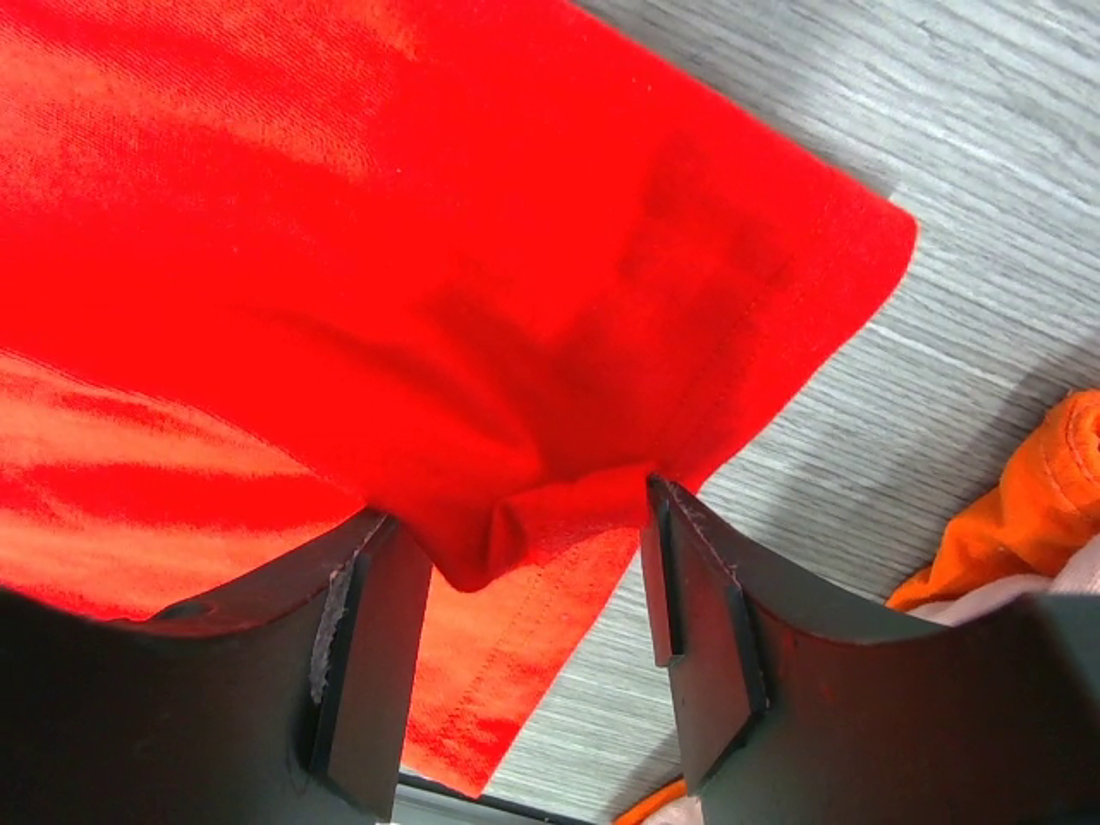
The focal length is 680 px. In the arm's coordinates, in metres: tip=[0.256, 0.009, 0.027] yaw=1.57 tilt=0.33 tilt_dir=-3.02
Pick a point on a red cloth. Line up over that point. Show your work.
Red cloth: at (449, 265)
Spot straight below the gripper: (540, 492)
Error right in the picture: about -0.018 m
Error up in the picture: about 0.048 m
Picture right, in the arm's axes = (cos(yaw), sin(yaw)) = (cos(1.57), sin(1.57)) = (0.001, 1.000)
Picture up, in the arm's axes = (-sin(yaw), cos(yaw)) = (-1.000, 0.001)
Move = error right * picture right + error up * picture up = -0.018 * (0.001, 1.000) + 0.048 * (-1.000, 0.001) = (-0.048, -0.018) m
Goal = tip + move = (0.256, 0.009) + (-0.048, -0.018) = (0.208, -0.009) m
Length of the move = sqrt((-0.048)^2 + (-0.018)^2) = 0.051 m
Lined up before the move (within 0.02 m)? 0.051 >= 0.02, so no
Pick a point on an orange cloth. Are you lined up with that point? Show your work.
Orange cloth: at (1025, 528)
Spot straight below the gripper: (540, 492)
Error right in the picture: about 0.105 m
Error up in the picture: about -0.003 m
Picture right, in the arm's axes = (cos(yaw), sin(yaw)) = (cos(1.57), sin(1.57)) = (0.001, 1.000)
Picture up, in the arm's axes = (-sin(yaw), cos(yaw)) = (-1.000, 0.001)
Move = error right * picture right + error up * picture up = 0.105 * (0.001, 1.000) + (-0.003) * (-1.000, 0.001) = (0.003, 0.105) m
Goal = tip + move = (0.256, 0.009) + (0.003, 0.105) = (0.259, 0.114) m
Length of the move = sqrt(0.003^2 + 0.105^2) = 0.105 m
Lined up (within 0.02 m)? 0.105 >= 0.02, so no
